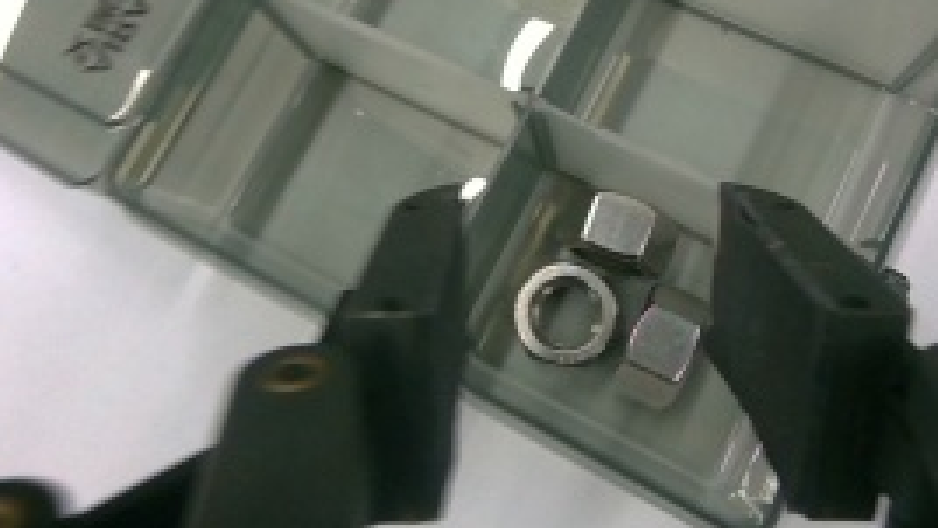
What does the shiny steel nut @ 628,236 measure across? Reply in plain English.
That'd be about 0.013m.
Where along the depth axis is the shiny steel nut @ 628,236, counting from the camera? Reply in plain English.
Roughly 0.147m.
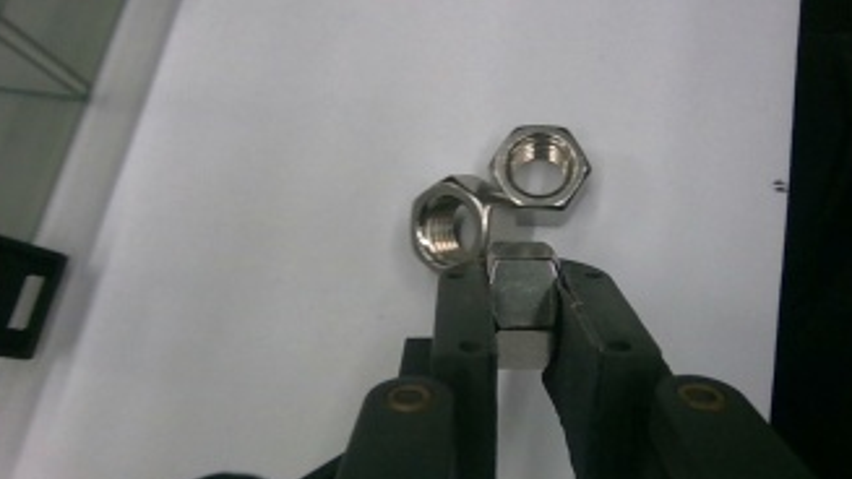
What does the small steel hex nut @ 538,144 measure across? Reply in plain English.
That'd be about 0.020m.
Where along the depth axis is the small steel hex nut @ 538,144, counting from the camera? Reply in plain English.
Roughly 0.130m.
